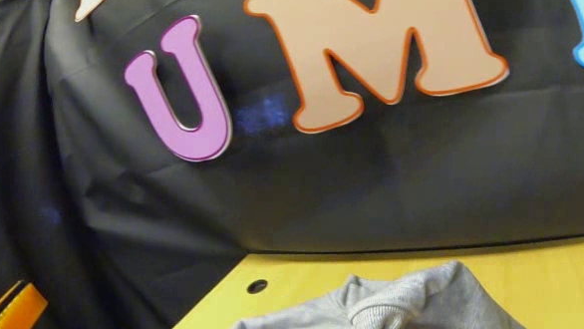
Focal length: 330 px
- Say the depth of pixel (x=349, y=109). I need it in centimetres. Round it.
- 51 cm
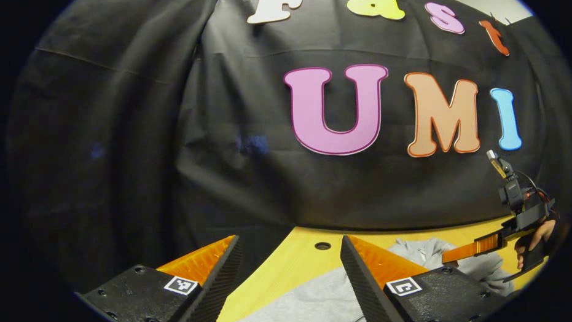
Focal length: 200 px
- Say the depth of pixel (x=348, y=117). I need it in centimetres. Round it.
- 57 cm
